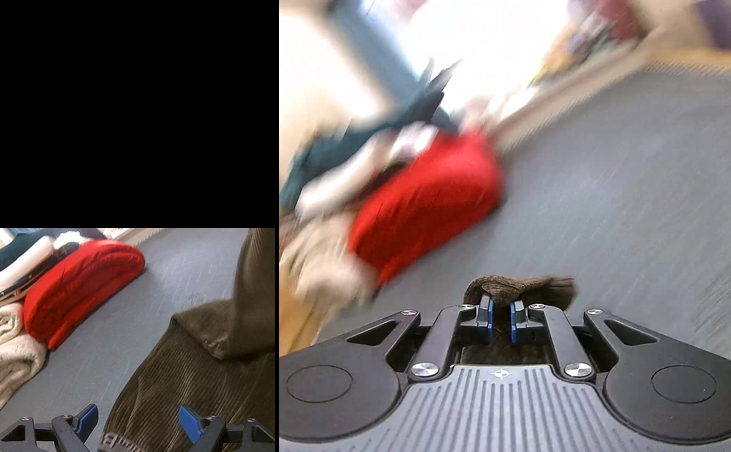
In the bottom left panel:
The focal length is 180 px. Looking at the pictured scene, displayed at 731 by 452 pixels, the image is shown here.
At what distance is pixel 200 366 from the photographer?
0.26 meters

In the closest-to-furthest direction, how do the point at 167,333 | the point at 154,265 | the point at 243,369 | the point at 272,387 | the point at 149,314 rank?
1. the point at 272,387
2. the point at 243,369
3. the point at 167,333
4. the point at 149,314
5. the point at 154,265

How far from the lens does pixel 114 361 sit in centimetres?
49.3

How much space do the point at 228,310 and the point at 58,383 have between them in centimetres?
56.5

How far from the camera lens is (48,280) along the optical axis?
700 millimetres

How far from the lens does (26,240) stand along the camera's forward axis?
72.4cm

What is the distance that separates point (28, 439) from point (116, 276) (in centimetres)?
79.3

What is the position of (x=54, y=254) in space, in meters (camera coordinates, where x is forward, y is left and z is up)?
(0.731, 0.382, 0.406)

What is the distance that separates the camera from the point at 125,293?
757mm

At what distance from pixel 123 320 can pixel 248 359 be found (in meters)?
0.45

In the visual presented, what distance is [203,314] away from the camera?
311 mm

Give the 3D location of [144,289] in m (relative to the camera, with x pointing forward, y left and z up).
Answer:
(0.684, -0.025, 0.191)

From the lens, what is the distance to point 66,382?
1.836ft

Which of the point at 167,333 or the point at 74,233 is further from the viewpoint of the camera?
the point at 74,233

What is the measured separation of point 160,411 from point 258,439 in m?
0.19

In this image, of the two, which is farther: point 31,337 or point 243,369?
point 31,337

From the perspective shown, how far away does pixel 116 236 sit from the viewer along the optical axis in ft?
3.92

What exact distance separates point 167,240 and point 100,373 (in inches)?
35.93

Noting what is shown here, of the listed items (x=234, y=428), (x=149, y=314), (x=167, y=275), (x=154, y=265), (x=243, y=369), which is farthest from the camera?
(x=154, y=265)

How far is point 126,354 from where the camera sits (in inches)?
19.02

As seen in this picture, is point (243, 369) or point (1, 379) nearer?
point (243, 369)

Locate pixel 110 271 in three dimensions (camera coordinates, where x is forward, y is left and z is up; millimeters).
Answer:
(756, 114, 296)

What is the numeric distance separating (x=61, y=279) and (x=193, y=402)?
0.68 metres
